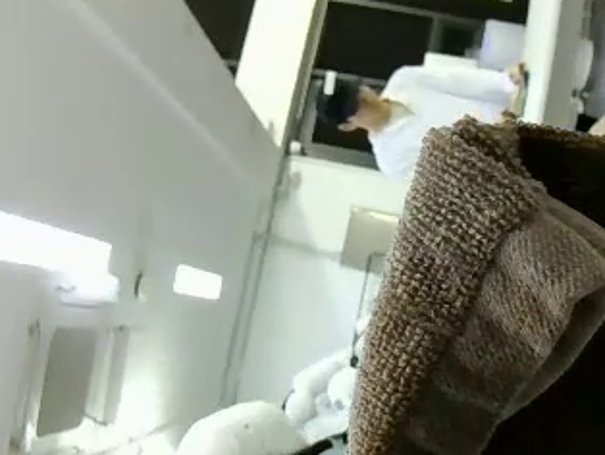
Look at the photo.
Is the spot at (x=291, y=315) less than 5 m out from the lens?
No

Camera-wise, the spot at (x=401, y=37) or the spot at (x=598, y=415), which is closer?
The spot at (x=598, y=415)

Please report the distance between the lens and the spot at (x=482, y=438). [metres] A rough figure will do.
~0.1 m

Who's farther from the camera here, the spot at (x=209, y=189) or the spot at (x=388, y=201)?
The spot at (x=388, y=201)

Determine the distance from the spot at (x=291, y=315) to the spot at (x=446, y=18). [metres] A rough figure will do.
~3.2 m

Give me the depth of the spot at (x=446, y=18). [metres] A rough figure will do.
~6.5 m

